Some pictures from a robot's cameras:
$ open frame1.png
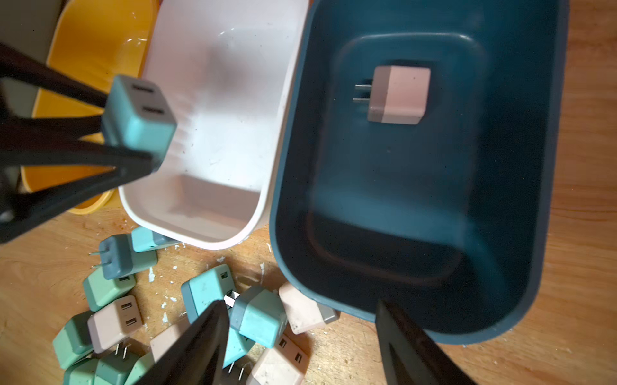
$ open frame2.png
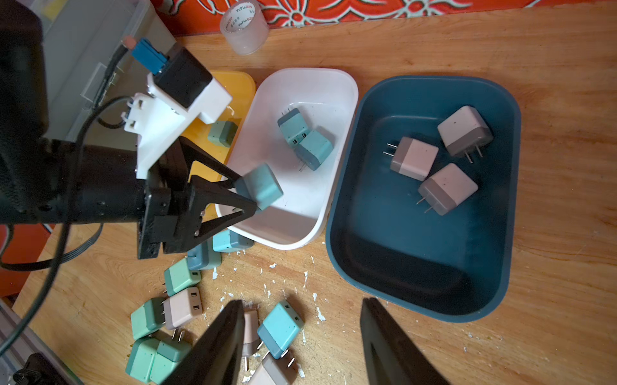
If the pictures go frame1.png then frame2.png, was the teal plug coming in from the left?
yes
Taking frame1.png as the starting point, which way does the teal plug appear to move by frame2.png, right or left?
right
